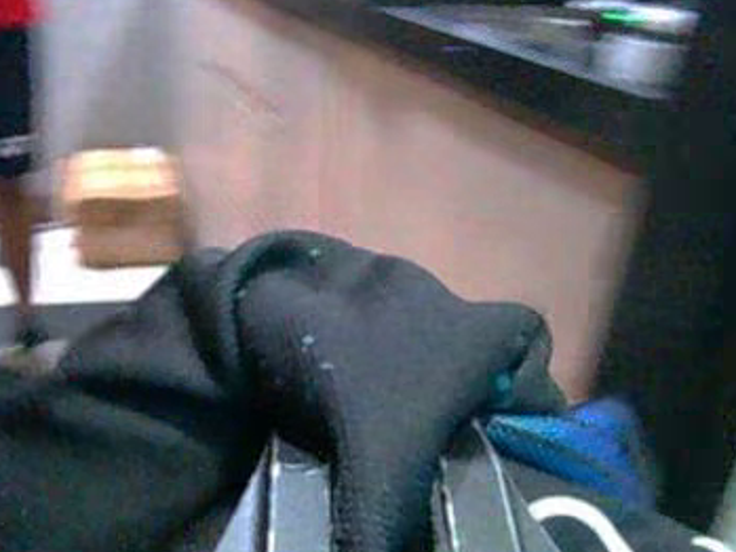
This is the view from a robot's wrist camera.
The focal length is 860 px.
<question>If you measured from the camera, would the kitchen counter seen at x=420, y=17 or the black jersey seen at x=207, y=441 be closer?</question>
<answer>That's the black jersey.</answer>
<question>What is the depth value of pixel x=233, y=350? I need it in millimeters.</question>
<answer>Roughly 106 mm from the viewpoint.</answer>
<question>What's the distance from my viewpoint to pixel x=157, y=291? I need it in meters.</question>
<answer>Roughly 0.125 m from the viewpoint.</answer>
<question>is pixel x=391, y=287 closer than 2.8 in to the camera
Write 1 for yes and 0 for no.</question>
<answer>0</answer>
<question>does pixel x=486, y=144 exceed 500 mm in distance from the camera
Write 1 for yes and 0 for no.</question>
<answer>1</answer>
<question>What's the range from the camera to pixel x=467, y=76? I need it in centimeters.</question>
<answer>That's 92.7 cm.</answer>
